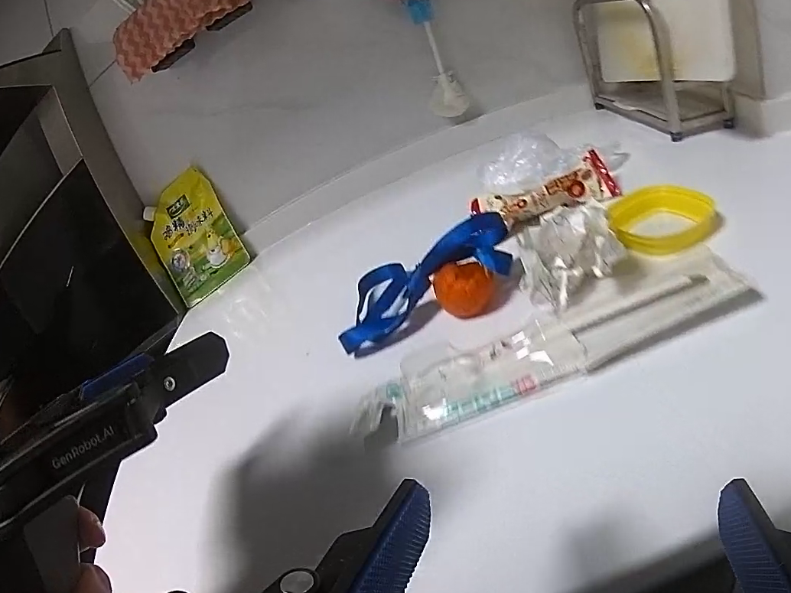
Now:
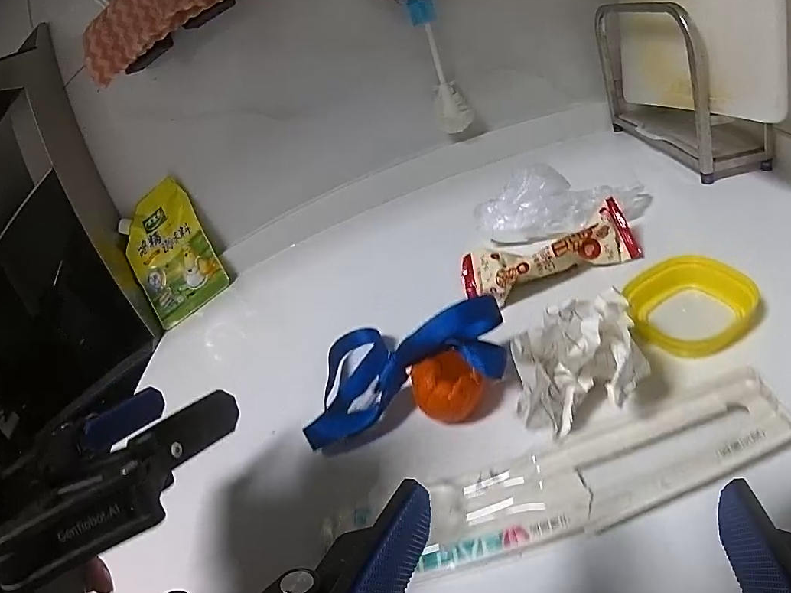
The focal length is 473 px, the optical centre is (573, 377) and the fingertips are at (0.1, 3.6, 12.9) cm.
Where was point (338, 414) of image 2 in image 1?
[370, 324]
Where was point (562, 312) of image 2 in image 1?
[555, 218]
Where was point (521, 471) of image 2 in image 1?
[528, 335]
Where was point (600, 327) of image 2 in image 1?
[585, 223]
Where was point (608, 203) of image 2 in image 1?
[590, 153]
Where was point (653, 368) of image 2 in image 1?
[631, 260]
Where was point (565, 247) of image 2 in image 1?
[556, 187]
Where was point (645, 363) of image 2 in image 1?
[623, 250]
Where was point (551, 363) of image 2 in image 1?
[548, 259]
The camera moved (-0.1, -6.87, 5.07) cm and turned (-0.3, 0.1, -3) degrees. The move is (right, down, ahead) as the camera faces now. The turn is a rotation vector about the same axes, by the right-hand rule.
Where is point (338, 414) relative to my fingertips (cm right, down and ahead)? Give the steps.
In image 1: (370, 324)
Lens distortion: too large to triangulate
Depth: about 24.8 cm
Right of the camera: about -13.6 cm
Down from the camera: about 2.1 cm
Offset = (right, down, depth) - fingertips = (-13.6, 2.1, 24.8) - (0.1, 3.6, 12.9) = (-13.7, -1.5, 11.9) cm
If I closed now, would that point be between the fingertips? no
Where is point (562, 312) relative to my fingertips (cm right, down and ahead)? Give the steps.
In image 1: (555, 218)
Lens distortion: too large to triangulate
Depth: about 22.0 cm
Right of the camera = (x - centre x) * depth / focal length = (562 - 573) * 22.0 / 473 = -0.5 cm
Down from the camera = (y - centre y) * depth / focal length = (312 - 377) * 22.0 / 473 = -3.0 cm
Offset = (right, down, depth) - fingertips = (-0.5, -3.0, 22.0) - (0.1, 3.6, 12.9) = (-0.6, -6.6, 9.1) cm
If I closed now, would that point be between the fingertips? no
